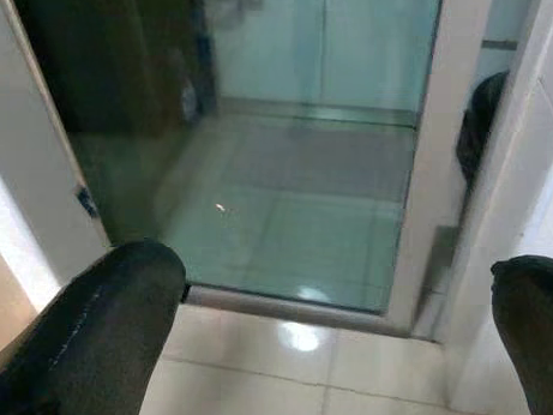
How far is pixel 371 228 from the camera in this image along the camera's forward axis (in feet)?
2.740

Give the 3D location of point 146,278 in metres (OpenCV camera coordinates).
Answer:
(-0.023, 0.013, 0.087)

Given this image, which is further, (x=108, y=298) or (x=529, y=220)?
(x=529, y=220)

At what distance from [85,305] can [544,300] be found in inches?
2.90

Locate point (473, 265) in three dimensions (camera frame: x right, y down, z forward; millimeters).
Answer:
(266, 79, 648)

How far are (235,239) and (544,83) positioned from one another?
2.081ft

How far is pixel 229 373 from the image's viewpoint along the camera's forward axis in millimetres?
856

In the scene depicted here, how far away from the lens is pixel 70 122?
2.684 ft

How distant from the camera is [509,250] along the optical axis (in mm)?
524

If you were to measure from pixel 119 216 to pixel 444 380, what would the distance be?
0.689m

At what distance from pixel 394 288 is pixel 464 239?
0.215 meters

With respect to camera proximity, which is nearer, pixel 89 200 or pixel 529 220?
pixel 529 220

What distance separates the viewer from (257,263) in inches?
38.55

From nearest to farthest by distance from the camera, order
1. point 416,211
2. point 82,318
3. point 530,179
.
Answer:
point 82,318 < point 530,179 < point 416,211

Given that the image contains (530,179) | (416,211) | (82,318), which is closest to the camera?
(82,318)

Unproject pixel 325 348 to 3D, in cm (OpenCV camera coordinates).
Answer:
(8.7, 25.3, 86.2)

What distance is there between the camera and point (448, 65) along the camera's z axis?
0.552 meters

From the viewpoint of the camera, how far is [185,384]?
854mm

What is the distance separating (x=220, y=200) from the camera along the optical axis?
2.994ft

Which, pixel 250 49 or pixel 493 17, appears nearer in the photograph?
pixel 493 17

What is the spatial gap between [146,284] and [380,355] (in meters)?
0.819

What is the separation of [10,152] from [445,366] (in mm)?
754

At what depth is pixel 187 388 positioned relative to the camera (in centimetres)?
85.1
